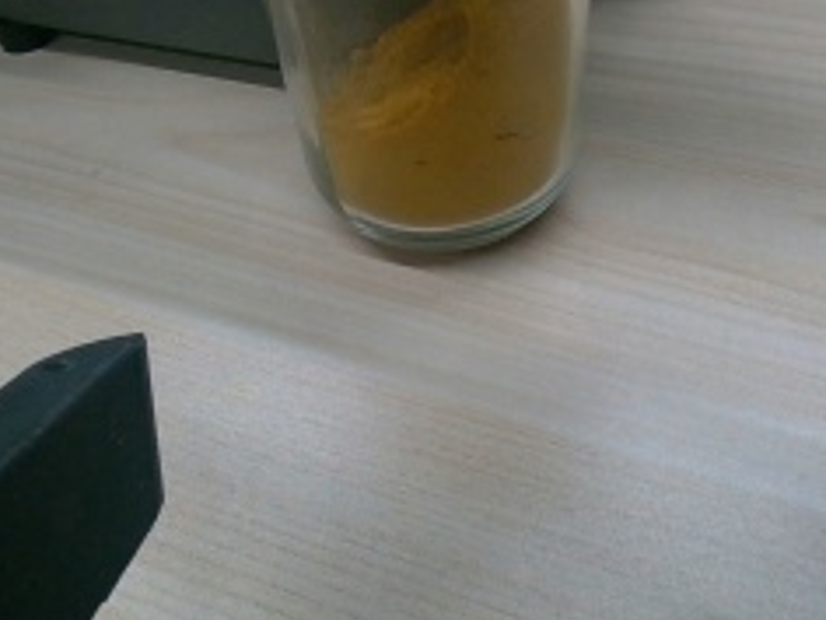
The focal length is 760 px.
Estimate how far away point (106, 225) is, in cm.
17.5
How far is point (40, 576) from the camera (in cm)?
6.4
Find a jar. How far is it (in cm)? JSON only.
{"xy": [442, 61], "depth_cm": 12.7}
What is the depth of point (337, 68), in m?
0.13
